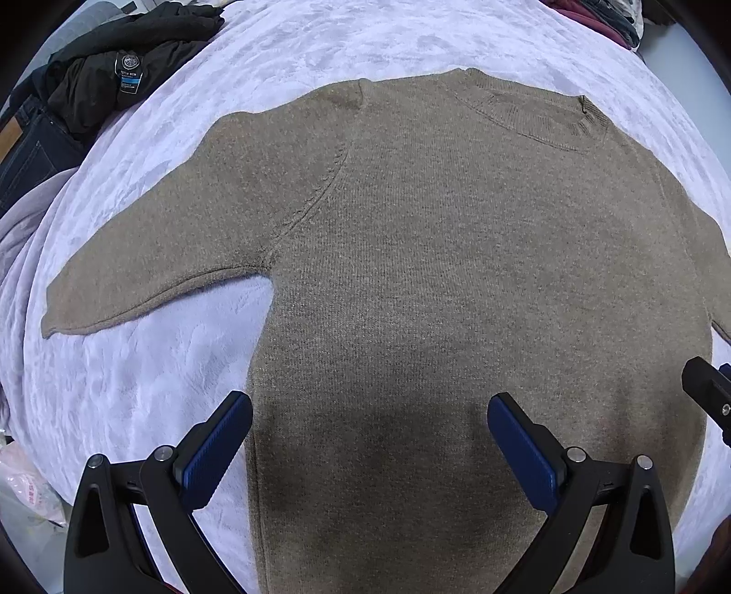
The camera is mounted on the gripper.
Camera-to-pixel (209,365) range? 16.4 cm.
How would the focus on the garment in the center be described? Fairly sharp and clear.
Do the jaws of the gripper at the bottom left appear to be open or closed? The jaws appear to be open, with a wide gap between them.
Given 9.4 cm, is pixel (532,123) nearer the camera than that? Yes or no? No.
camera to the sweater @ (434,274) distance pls 15.5 cm.
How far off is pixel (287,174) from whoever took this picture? 17.7 cm.
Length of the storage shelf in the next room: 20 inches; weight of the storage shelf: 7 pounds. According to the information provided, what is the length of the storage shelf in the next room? 20 inches
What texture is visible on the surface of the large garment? The garment has a fine knitted texture.
